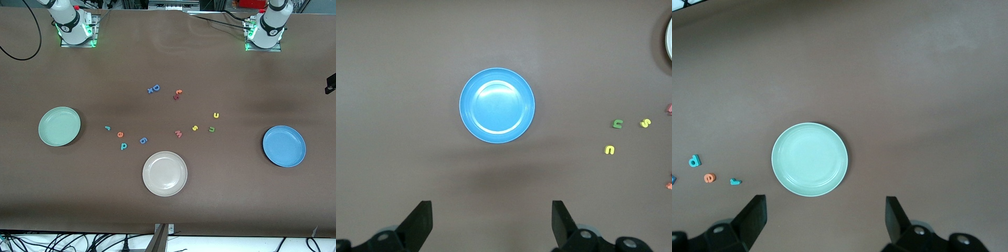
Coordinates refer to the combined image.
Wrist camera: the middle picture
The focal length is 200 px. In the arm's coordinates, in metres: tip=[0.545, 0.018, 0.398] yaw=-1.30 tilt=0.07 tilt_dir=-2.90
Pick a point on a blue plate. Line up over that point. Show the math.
Blue plate: at (497, 105)
Where the gripper would land: (501, 128)
Offset right in the picture ≈ -0.011 m
Offset up in the picture ≈ 0.064 m
Picture right, in the arm's axes = (cos(yaw), sin(yaw)) = (cos(-1.30), sin(-1.30)) = (0.267, -0.964)
Picture up, in the arm's axes = (-sin(yaw), cos(yaw)) = (0.964, 0.267)
Move = offset right · picture right + offset up · picture up = -0.011 · (0.267, -0.964) + 0.064 · (0.964, 0.267) = (0.059, 0.028) m
New position = tip + move = (0.545, 0.018) + (0.059, 0.028) = (0.604, 0.046) m
Distance to move = √(0.059² + 0.028²) = 0.065 m
Lined up before moving (within 0.02 m)? 0.065 ≥ 0.02, so no
